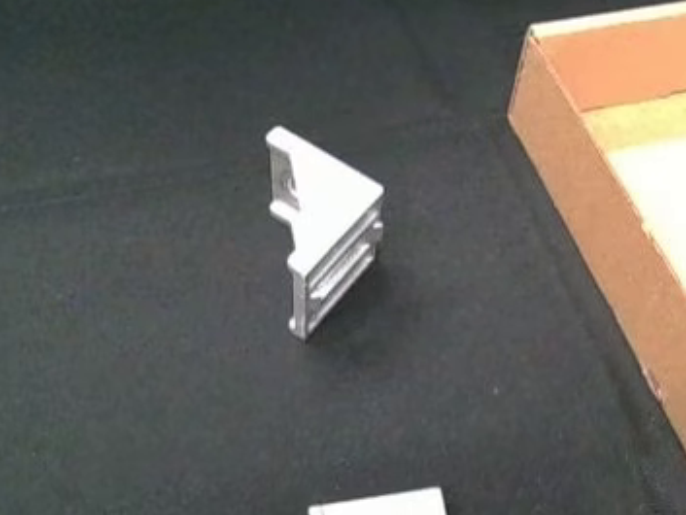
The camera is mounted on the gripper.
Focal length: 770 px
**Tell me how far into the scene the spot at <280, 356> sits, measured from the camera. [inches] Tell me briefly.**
It's about 9.0 inches away.

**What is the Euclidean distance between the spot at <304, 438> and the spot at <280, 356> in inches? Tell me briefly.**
They're about 1.1 inches apart.

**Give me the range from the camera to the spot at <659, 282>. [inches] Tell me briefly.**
Approximately 8.3 inches.

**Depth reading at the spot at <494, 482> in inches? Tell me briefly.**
I'd say 8.1 inches.

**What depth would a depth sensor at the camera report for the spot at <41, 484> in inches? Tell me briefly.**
Somewhere near 8.0 inches.

